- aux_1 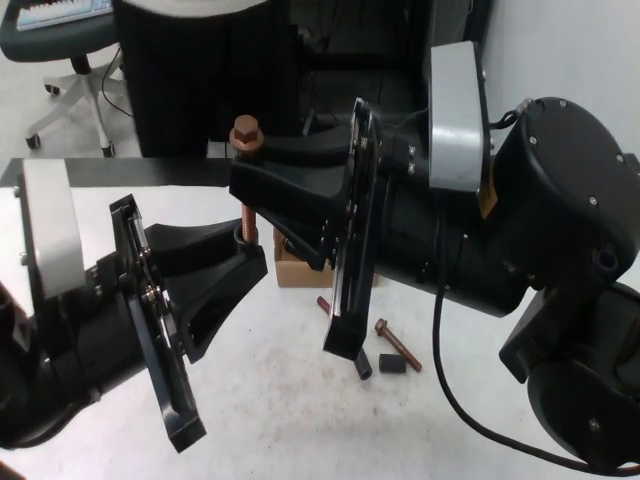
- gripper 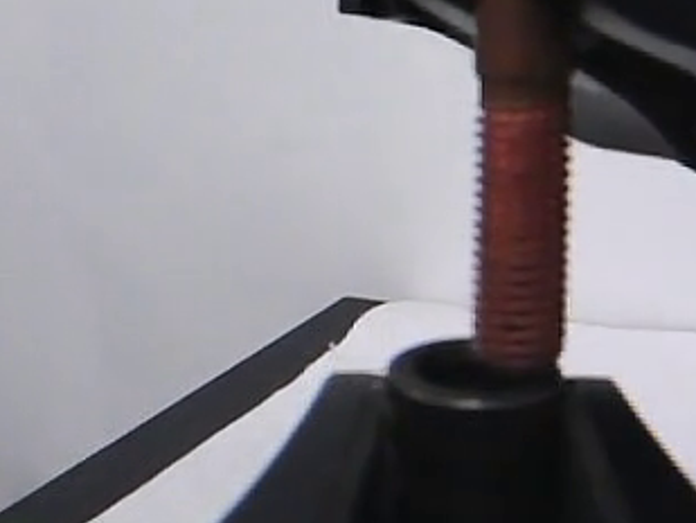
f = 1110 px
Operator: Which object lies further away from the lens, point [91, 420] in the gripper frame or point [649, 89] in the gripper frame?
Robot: point [91, 420] in the gripper frame
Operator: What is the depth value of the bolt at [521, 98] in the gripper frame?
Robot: 10cm
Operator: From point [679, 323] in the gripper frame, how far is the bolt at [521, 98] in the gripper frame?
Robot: 78cm
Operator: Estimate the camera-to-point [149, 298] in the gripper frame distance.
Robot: 109cm
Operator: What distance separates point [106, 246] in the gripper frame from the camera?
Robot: 110cm
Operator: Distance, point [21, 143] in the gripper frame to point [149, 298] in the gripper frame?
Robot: 20cm
